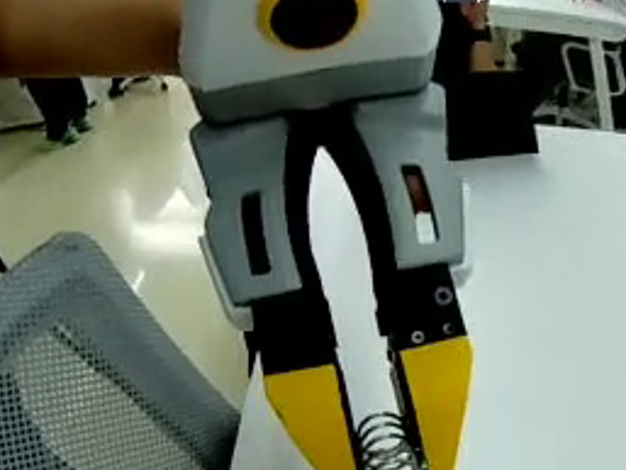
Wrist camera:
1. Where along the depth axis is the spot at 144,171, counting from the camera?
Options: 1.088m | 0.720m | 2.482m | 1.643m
2.482m
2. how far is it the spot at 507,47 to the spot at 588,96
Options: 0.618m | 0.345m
0.618m
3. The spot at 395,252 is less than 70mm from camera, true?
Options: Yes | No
No
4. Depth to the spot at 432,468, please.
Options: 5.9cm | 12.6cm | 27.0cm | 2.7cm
12.6cm
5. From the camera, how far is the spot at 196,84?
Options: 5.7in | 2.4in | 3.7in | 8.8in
5.7in
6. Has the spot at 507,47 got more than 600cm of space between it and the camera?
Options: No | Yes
No
